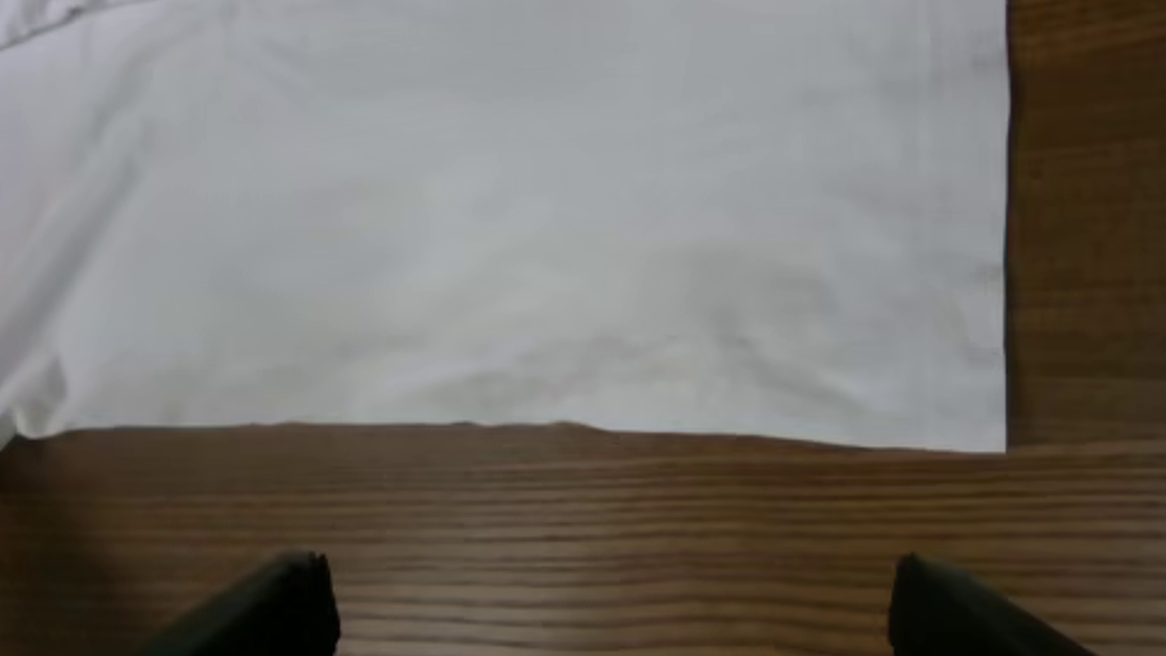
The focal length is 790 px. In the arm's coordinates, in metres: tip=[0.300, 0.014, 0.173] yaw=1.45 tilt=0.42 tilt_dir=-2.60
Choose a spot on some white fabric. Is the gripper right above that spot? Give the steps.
White fabric: at (504, 164)
Going straight down, the gripper lands at: (756, 352)
Gap right in the image: about -0.095 m
Gap up in the image: about 0.065 m
Image right, in the arm's axes = (cos(yaw), sin(yaw)) = (cos(1.45), sin(1.45)) = (0.121, 0.993)
Image up, in the arm's axes = (-sin(yaw), cos(yaw)) = (-0.993, 0.121)
Move = gap right * image right + gap up * image up = -0.095 * (0.121, 0.993) + 0.065 * (-0.993, 0.121) = (-0.076, -0.086) m
New position = tip + move = (0.300, 0.014) + (-0.076, -0.086) = (0.224, -0.072) m
Length of the move = sqrt((-0.076)^2 + (-0.086)^2) = 0.115 m
Lined up (within 0.02 m)? 0.115 >= 0.02, so no
